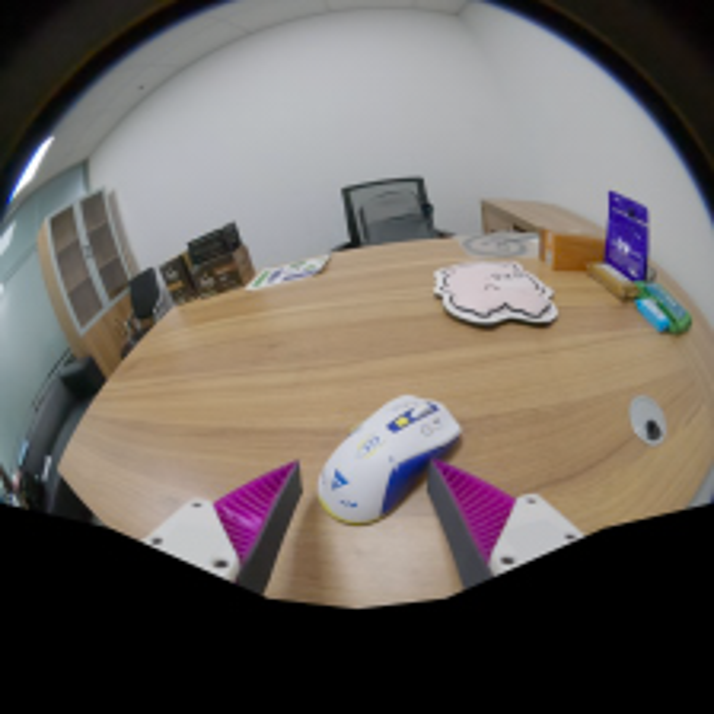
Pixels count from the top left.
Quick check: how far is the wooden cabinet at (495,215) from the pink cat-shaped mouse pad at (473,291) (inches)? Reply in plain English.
The distance from the wooden cabinet at (495,215) to the pink cat-shaped mouse pad at (473,291) is 40.5 inches.

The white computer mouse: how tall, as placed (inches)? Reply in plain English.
The white computer mouse rises 1.7 inches from the table.

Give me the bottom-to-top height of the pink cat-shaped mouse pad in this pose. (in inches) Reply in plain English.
As it sits, the pink cat-shaped mouse pad is 0.6 inches tall.

